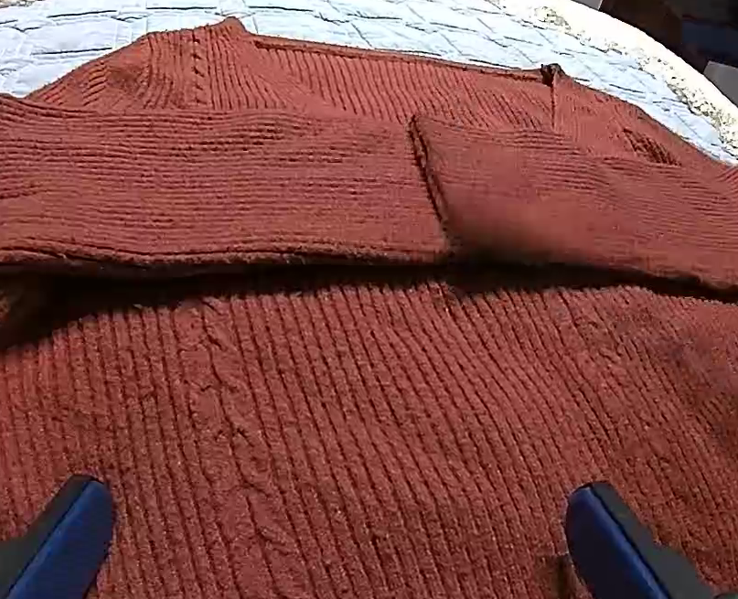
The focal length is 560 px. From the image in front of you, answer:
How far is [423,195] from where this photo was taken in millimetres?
189

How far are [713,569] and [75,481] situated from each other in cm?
15.7

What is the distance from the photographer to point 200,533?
10.2 cm

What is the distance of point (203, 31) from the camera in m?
0.240

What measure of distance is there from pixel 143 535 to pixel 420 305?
0.097 m

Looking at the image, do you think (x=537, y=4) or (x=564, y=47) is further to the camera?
(x=537, y=4)

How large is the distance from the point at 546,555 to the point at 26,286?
0.456 feet

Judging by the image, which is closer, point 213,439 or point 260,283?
point 213,439

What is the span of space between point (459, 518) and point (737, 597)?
0.063 m

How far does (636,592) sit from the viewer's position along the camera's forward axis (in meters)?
0.079

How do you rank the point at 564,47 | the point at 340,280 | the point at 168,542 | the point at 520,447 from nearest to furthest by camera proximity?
the point at 168,542
the point at 520,447
the point at 340,280
the point at 564,47

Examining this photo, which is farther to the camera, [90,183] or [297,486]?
[90,183]

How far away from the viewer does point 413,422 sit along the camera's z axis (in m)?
0.132

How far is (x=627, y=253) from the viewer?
0.194 metres

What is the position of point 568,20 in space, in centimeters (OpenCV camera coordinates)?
(20.1, -27.8, 48.8)

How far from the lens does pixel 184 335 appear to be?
0.434 ft

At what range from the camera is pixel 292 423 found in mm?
123

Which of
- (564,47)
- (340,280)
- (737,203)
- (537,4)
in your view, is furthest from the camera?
(537,4)

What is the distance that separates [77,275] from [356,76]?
0.175m

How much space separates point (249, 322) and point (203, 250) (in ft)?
0.075

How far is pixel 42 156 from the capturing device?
153 mm

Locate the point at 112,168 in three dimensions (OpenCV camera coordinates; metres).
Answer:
(-0.079, -0.041, 0.158)

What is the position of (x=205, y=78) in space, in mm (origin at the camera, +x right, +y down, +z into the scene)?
(-69, -96, 223)
